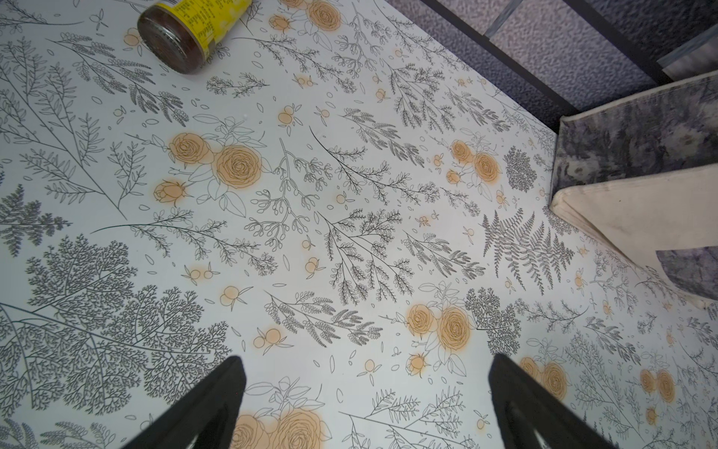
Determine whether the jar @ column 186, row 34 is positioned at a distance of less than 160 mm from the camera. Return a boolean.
False
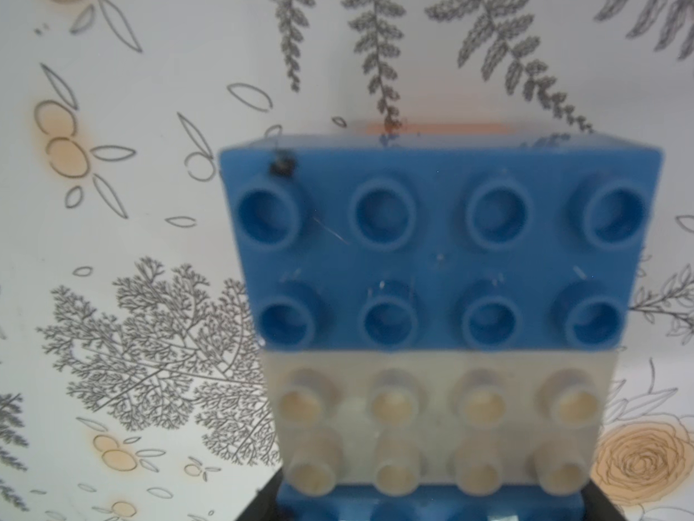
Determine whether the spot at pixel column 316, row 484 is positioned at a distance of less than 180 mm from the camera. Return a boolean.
True
